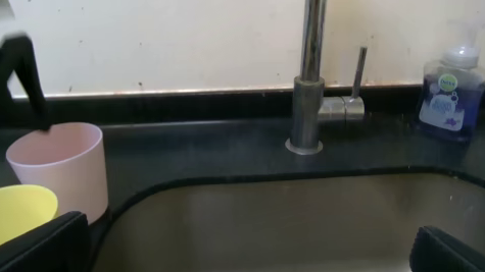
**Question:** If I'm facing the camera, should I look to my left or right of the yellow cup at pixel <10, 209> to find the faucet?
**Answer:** Left

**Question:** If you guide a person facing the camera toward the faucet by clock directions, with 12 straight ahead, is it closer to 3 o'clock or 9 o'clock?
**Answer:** 9 o'clock

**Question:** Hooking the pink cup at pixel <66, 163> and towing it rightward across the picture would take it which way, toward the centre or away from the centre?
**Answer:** Toward the centre

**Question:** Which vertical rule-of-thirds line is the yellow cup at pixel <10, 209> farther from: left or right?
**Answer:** Right

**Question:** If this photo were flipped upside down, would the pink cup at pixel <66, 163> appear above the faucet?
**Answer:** Yes

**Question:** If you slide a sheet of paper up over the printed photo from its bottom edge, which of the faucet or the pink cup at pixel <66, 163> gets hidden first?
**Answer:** The pink cup

